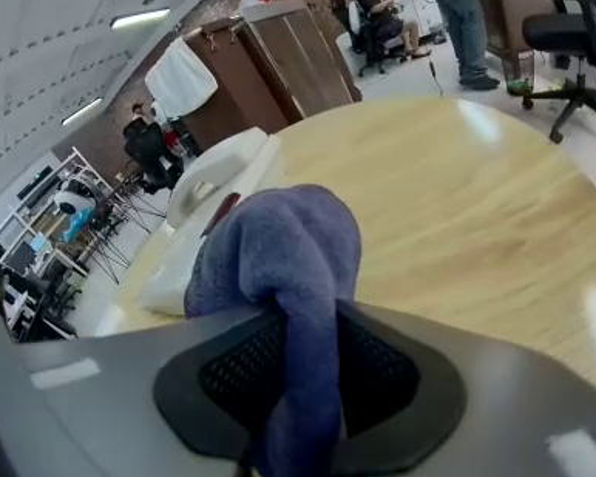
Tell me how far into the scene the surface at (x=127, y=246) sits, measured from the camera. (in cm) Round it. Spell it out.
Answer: Two hundred ninety-three centimetres.
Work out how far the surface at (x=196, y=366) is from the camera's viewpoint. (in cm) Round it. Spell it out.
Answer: Six centimetres.
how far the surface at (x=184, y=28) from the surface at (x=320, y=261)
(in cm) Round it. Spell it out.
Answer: Five hundred forty-three centimetres.
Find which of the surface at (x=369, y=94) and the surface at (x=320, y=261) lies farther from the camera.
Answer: The surface at (x=369, y=94).
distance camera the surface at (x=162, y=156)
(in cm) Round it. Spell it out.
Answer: Two hundred thirty-six centimetres.
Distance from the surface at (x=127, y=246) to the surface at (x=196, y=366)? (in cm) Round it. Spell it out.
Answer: Three hundred seventy centimetres.
